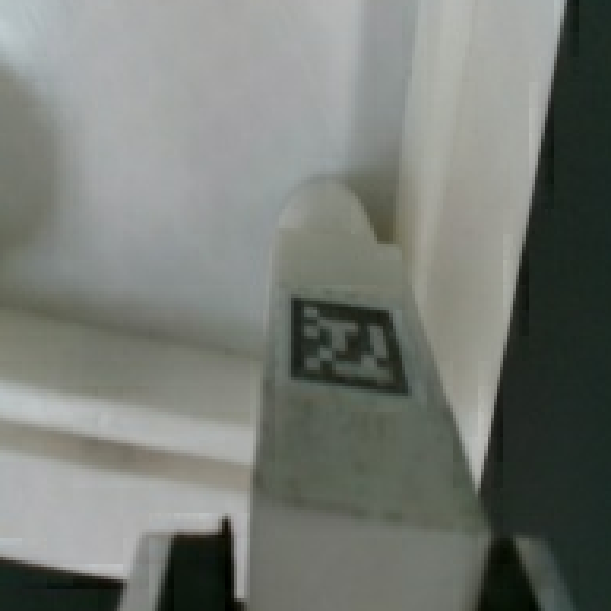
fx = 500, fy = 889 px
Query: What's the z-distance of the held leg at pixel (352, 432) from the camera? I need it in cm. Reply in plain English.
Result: The estimated depth of the held leg at pixel (352, 432) from the camera is 7.2 cm.
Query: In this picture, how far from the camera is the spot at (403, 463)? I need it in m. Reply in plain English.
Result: The range from the camera to the spot at (403, 463) is 0.066 m.
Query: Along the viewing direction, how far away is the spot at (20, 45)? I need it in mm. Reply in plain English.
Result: The distance from the camera to the spot at (20, 45) is 132 mm.
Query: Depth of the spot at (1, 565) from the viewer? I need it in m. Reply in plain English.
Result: The spot at (1, 565) has a depth from the camera of 0.169 m.
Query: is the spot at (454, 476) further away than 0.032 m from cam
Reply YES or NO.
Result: YES
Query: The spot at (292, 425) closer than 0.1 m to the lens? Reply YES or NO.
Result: YES
